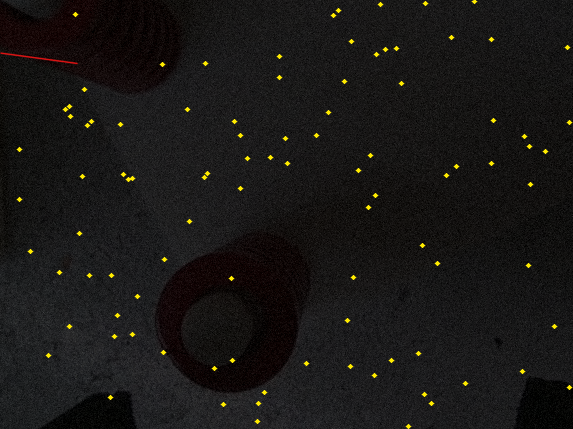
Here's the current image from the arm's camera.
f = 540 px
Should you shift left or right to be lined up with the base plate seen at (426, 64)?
right
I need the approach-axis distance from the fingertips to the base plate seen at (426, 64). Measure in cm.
9.8
